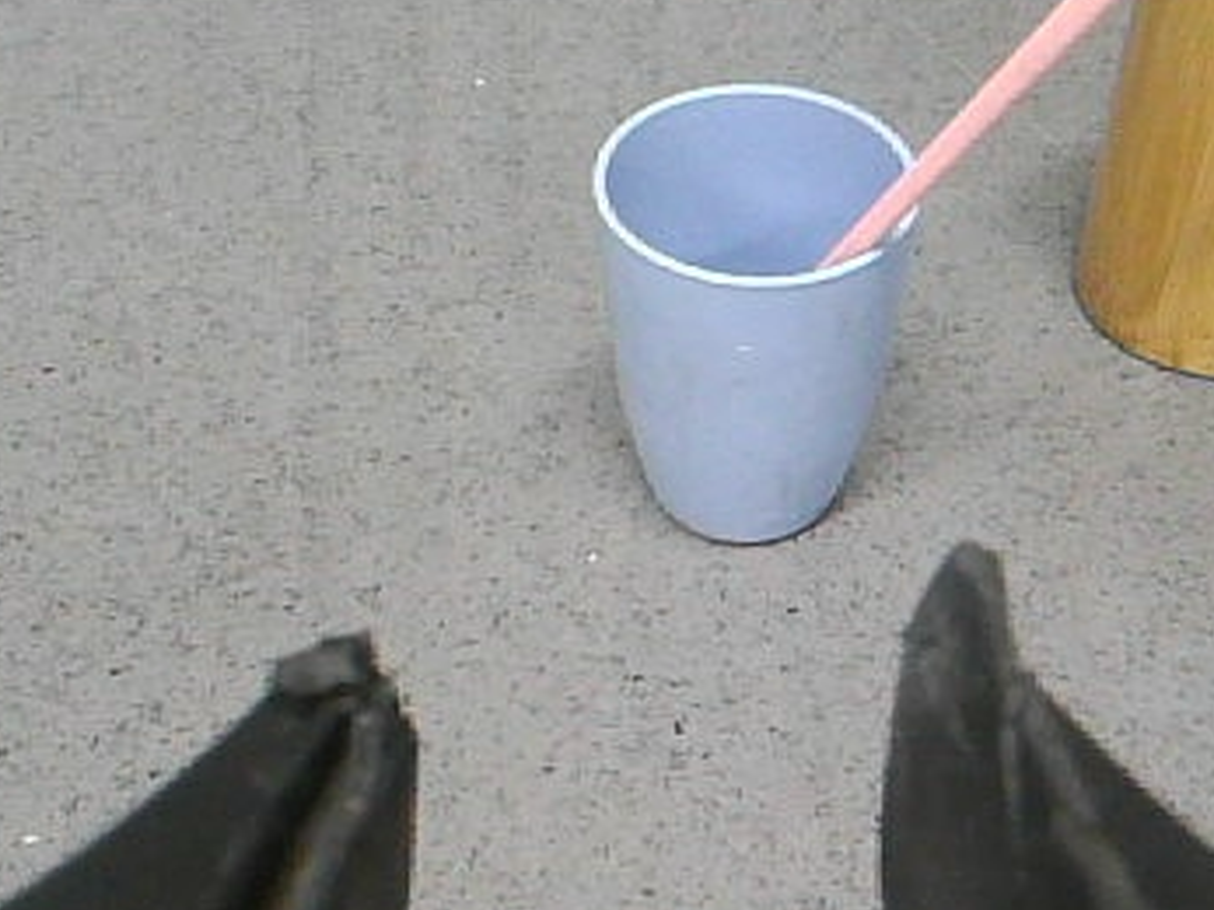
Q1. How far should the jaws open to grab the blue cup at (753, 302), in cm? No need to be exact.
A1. 7cm

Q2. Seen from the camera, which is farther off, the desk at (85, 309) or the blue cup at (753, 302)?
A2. The desk

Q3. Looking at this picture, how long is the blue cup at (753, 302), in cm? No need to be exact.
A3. 12cm

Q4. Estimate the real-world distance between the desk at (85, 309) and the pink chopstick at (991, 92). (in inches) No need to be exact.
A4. 12in

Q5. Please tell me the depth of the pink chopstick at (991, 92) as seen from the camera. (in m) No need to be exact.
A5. 0.34m

